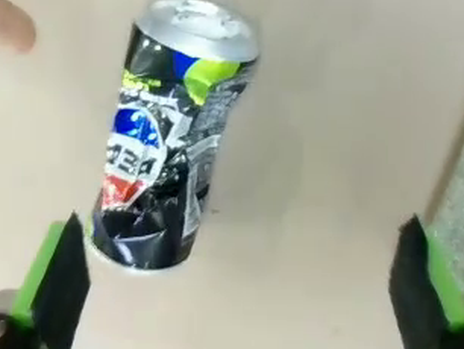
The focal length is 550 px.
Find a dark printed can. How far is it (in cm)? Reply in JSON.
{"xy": [178, 138], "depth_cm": 21.5}
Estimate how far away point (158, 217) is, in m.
0.225
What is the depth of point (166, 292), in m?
0.295
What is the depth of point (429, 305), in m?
0.110
